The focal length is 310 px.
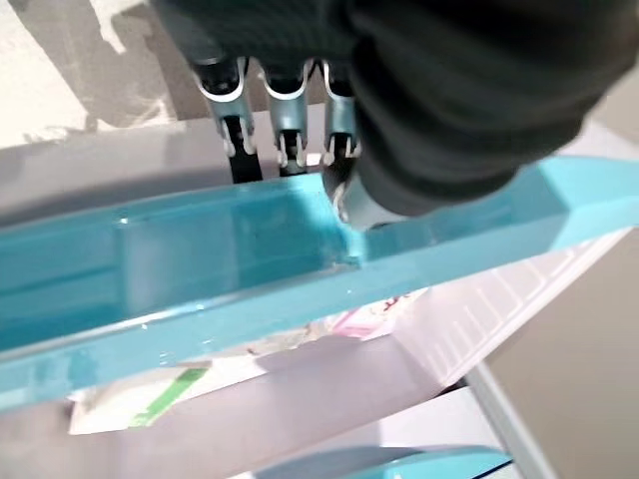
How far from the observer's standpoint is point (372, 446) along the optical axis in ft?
0.922

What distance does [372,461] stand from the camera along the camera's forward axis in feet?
0.899

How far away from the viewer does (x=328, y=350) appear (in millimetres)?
371

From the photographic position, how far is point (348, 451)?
27.8 centimetres

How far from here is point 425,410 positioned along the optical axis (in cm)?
30.6

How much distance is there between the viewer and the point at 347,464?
27.0 centimetres

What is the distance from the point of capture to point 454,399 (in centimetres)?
31.6

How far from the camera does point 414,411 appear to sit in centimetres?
30.5
